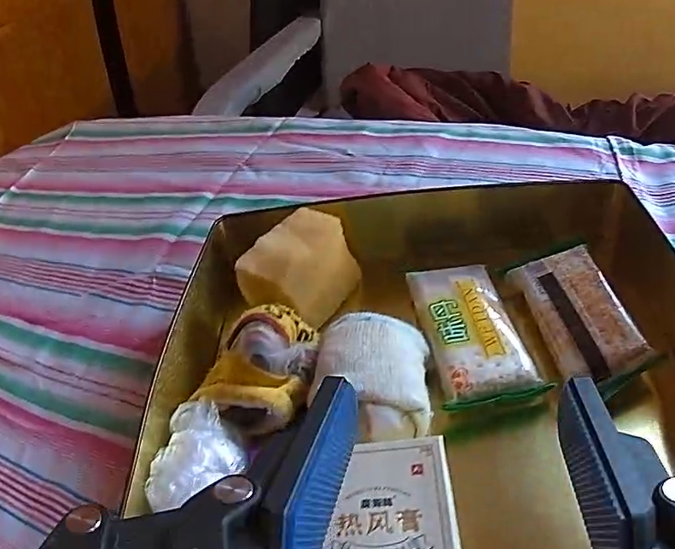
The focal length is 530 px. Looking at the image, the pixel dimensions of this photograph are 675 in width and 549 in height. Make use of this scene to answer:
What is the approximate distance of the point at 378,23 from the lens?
94.4 cm

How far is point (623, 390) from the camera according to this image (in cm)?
24.9

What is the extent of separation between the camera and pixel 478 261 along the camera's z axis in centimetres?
34.3

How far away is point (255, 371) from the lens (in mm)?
247

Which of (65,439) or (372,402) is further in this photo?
(65,439)

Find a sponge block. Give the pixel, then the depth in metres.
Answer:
[296,261], 0.293 metres

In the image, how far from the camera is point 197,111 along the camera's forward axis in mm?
689

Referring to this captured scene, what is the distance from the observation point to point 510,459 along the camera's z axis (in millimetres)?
237

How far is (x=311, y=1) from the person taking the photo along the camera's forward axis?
1.04 metres

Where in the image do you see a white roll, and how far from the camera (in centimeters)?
(373,370), 23.6 centimeters

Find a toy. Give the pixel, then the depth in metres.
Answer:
(259, 361), 0.246 metres

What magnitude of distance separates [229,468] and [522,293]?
0.652 ft

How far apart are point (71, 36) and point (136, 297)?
853mm

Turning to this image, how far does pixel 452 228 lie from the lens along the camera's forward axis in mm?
339

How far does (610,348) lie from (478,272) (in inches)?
3.75

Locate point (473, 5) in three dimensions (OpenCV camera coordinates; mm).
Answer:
(234, -503, 867)

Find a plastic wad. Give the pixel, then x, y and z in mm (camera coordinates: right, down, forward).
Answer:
(185, 455), at (-71, 79, 219)

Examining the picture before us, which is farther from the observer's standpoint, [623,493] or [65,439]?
[65,439]

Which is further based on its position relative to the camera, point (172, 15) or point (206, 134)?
point (172, 15)

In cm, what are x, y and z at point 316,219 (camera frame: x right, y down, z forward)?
(-1.3, -3.3, 31.7)

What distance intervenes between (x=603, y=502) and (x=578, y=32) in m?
0.98
